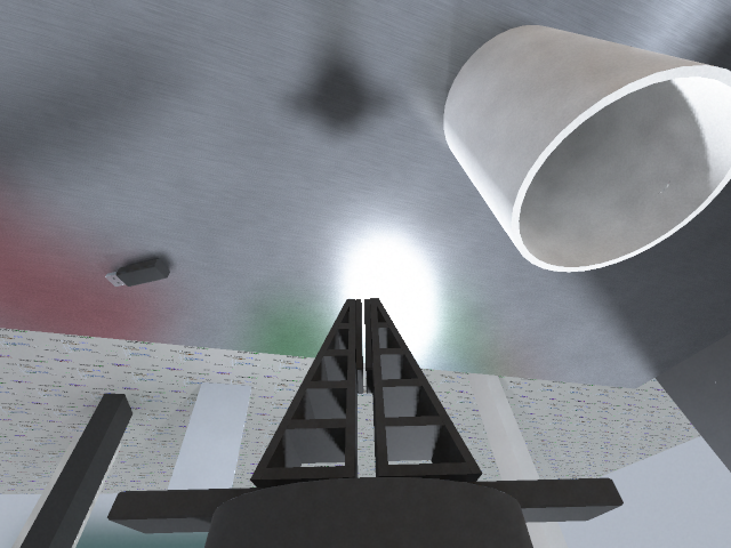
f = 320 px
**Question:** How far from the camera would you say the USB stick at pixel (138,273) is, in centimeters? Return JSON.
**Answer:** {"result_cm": 25.8}

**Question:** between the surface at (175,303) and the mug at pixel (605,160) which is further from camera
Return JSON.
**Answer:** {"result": "surface at (175,303)"}

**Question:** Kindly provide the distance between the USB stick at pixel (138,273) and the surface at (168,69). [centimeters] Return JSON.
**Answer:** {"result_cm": 15.9}

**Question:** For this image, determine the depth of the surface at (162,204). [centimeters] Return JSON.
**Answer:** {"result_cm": 22.9}

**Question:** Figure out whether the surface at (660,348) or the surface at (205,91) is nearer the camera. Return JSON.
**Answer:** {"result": "surface at (205,91)"}

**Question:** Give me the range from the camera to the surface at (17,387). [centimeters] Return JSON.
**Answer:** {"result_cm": 187.6}

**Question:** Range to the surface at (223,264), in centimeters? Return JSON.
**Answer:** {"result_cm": 27.0}

